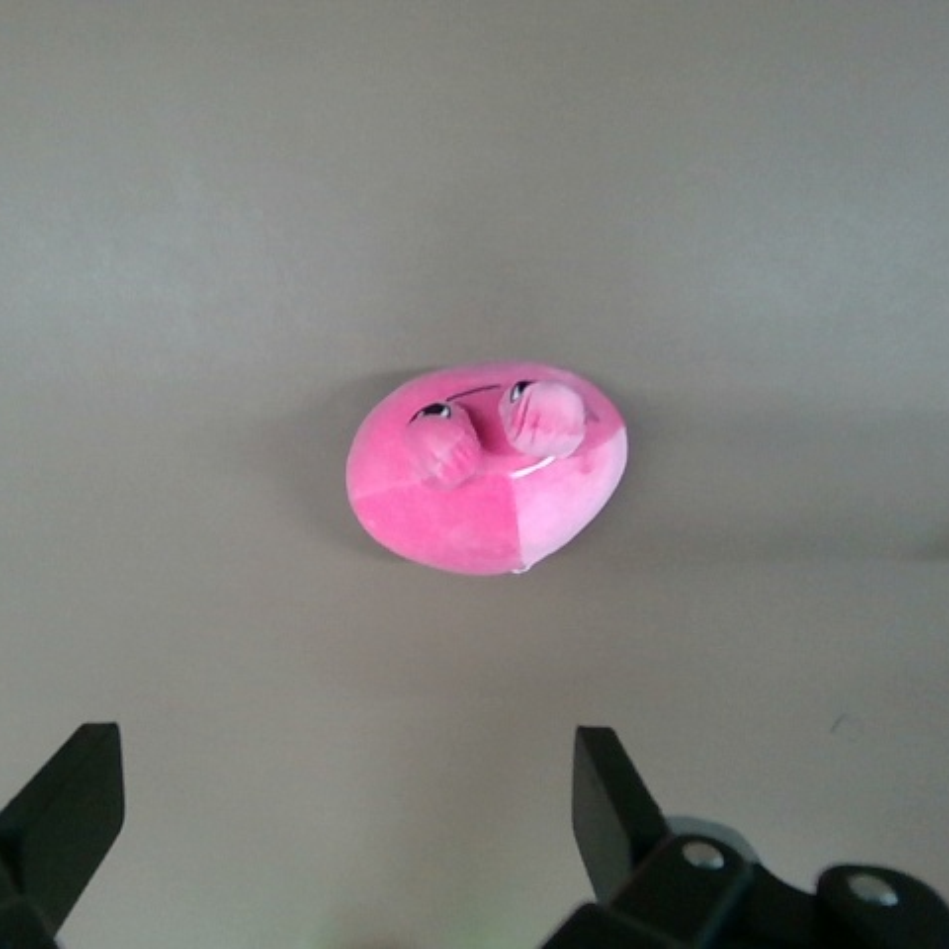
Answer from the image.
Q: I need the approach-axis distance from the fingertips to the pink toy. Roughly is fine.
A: About 29 centimeters.
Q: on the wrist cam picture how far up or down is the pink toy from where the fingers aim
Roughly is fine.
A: Up by 5 centimeters.
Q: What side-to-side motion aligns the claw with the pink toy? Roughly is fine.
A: Right by 6 centimeters.
